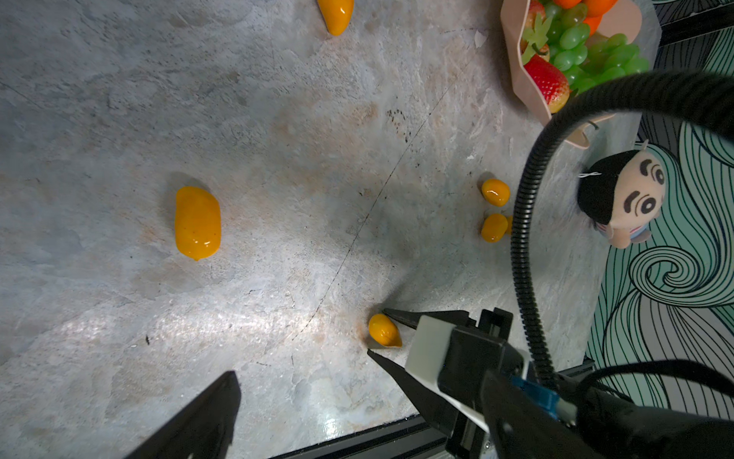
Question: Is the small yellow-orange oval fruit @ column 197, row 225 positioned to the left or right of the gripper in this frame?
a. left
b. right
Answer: a. left

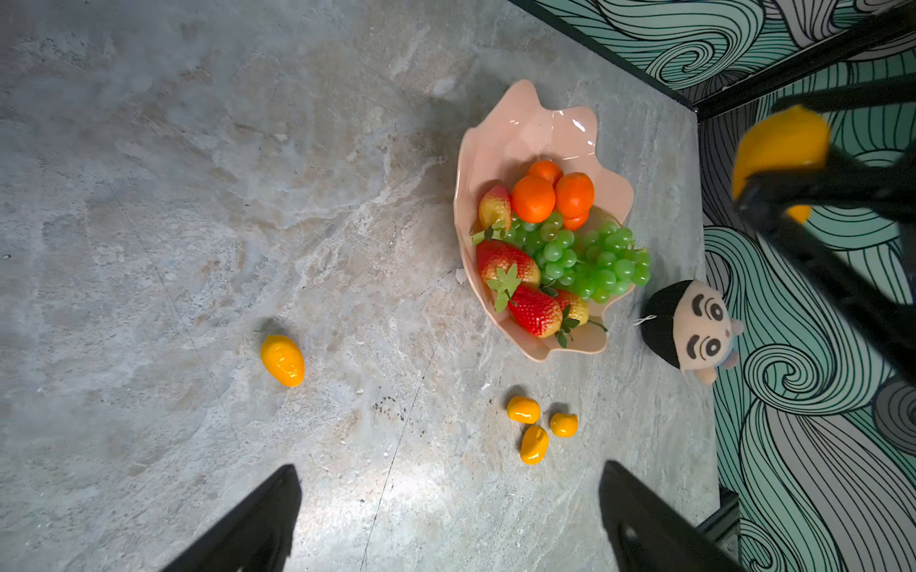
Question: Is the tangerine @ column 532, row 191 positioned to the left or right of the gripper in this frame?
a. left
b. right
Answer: b. right

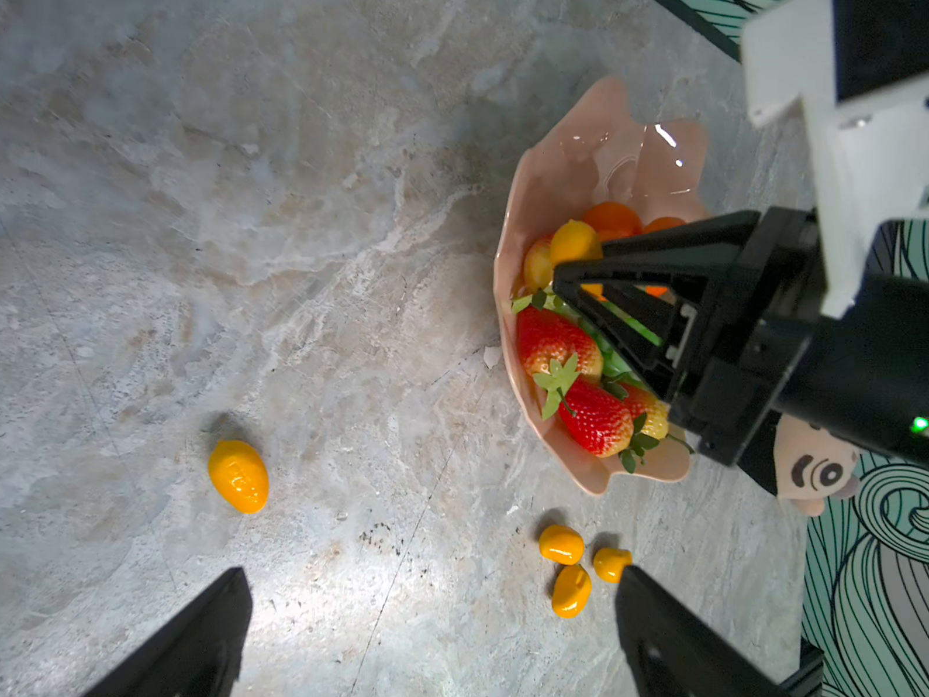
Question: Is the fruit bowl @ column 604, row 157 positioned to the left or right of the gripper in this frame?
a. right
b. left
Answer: a. right

